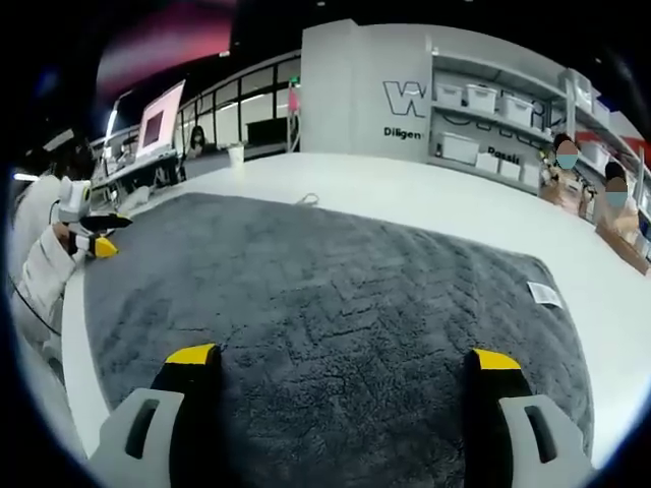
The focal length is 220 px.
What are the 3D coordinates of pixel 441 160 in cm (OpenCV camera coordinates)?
(104.5, -92.8, 181.7)

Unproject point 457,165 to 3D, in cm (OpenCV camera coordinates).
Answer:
(118.6, -86.9, 175.8)

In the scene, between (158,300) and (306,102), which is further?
(306,102)

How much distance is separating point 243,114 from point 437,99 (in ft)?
12.289

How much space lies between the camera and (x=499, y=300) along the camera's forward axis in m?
0.142

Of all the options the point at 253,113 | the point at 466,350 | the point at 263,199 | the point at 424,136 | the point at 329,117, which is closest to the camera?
the point at 466,350

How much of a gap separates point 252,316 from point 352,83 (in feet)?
9.723

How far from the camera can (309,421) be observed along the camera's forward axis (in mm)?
78

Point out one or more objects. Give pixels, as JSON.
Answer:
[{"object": "small white label", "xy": [546, 294]}]

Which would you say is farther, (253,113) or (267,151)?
(253,113)

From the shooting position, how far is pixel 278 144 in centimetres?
256.3

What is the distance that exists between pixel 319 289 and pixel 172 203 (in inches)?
17.13

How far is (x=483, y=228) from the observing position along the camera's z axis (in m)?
0.277

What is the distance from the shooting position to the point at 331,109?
7.655 feet

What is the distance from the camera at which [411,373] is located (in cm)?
10.0

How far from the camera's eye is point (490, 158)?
1563 mm

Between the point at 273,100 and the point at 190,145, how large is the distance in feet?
5.573

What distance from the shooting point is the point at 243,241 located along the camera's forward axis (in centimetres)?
22.3
